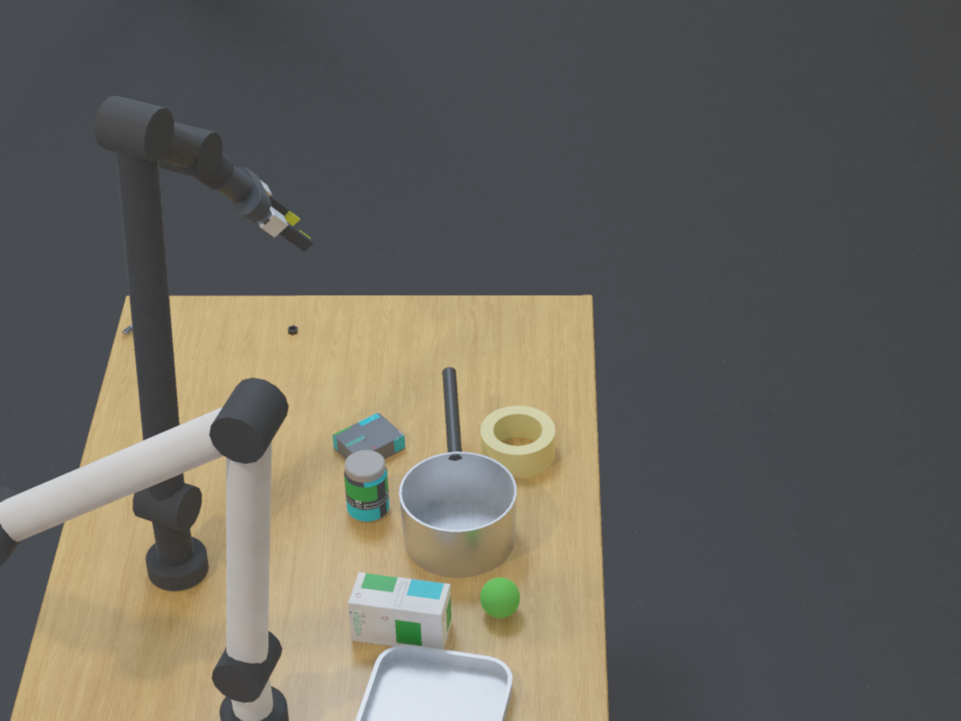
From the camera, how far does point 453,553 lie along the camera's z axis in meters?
2.766

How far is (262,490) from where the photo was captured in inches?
89.96

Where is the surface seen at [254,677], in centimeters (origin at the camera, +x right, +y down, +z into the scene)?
(-28.8, 40.4, 247.0)

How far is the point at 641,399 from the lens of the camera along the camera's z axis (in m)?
4.267

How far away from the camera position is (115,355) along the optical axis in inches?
126.64

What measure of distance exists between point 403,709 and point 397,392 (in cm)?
67.3

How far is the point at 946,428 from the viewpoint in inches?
164.23

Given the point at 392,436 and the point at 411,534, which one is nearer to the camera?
the point at 411,534

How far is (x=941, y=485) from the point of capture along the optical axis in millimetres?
4033

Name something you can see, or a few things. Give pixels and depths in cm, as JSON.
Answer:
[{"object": "ball", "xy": [500, 598], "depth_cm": 269.7}]

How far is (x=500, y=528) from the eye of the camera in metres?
2.770

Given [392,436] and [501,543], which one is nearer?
[501,543]

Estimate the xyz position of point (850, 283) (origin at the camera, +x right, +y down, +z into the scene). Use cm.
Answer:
(87.7, -18.3, 458.7)

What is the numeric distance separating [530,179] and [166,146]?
8.536ft

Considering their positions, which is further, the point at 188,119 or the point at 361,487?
the point at 188,119

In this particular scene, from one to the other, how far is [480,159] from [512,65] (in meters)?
0.491

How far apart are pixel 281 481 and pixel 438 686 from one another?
0.488m

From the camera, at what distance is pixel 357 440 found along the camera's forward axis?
299.3 centimetres
